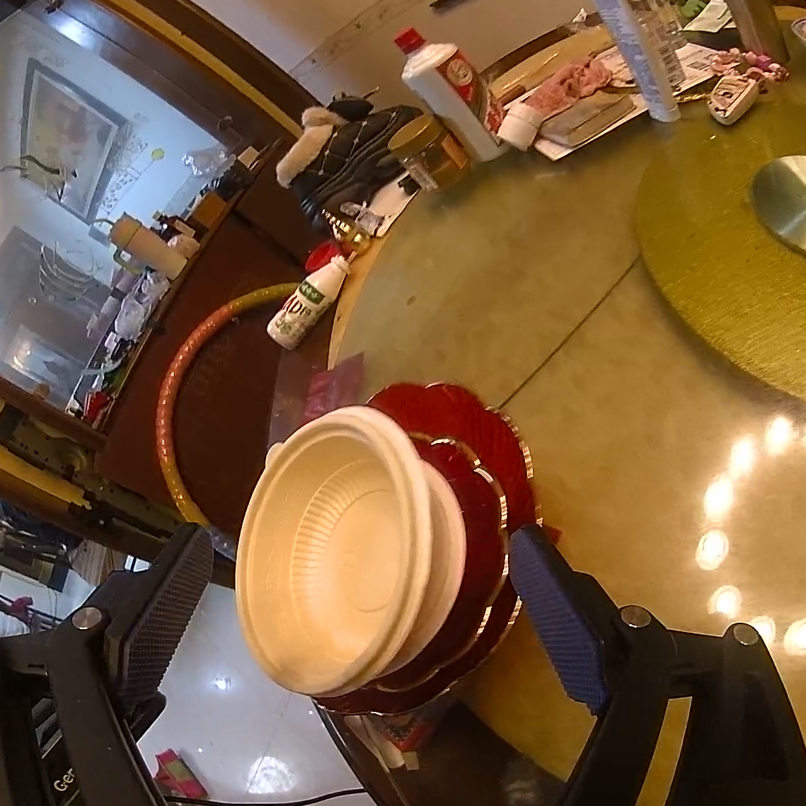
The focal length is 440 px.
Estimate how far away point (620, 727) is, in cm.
4.7
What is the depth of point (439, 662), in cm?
18.9
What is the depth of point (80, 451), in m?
1.057
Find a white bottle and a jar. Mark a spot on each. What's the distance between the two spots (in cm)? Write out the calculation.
White bottle: pixel (316, 294), depth ≈ 57.1 cm
Jar: pixel (430, 153), depth ≈ 43.9 cm
Gap across the image ≈ 19.9 cm
Depth gap = 57.1 − 43.9 = 13.2 cm
Total distance = √(gap across the image² + depth gap²) = √(19.9² + 13.2²) = 23.9 cm
